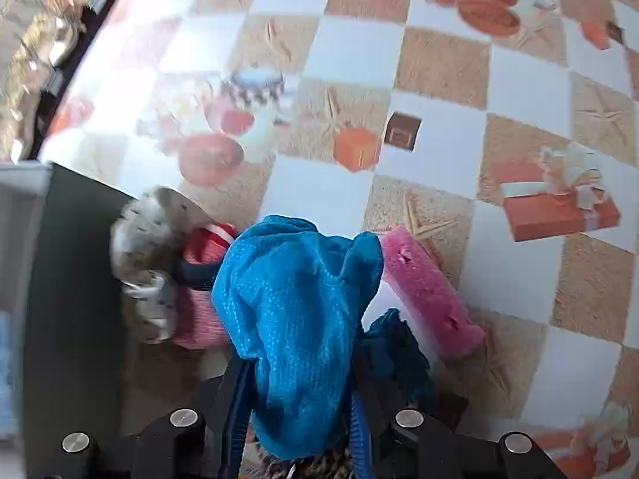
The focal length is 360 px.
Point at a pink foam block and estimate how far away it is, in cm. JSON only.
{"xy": [412, 275], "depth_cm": 16.0}
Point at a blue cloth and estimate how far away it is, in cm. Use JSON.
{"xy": [291, 294], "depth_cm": 9.0}
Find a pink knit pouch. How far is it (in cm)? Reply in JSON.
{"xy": [200, 328], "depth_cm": 19.7}
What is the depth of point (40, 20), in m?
0.777
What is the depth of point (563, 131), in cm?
18.6
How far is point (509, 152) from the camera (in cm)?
19.5
